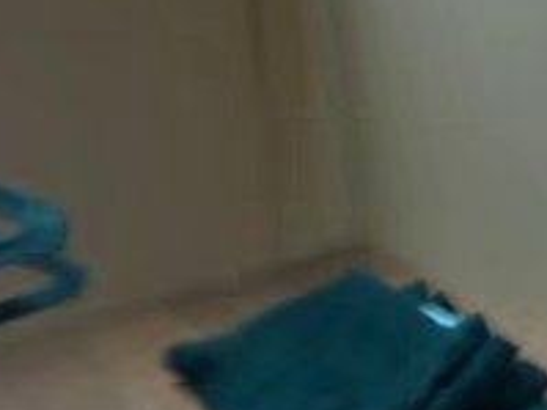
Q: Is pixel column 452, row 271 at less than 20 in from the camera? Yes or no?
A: No.
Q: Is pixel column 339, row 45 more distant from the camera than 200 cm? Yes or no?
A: No.
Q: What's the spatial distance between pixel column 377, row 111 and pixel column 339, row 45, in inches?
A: That's roughly 3.9 in.
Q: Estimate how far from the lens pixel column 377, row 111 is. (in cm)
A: Its depth is about 105.4 cm.
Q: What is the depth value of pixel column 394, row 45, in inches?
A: It's 38.9 in away.
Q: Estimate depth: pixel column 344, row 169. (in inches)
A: Its depth is about 45.0 in.
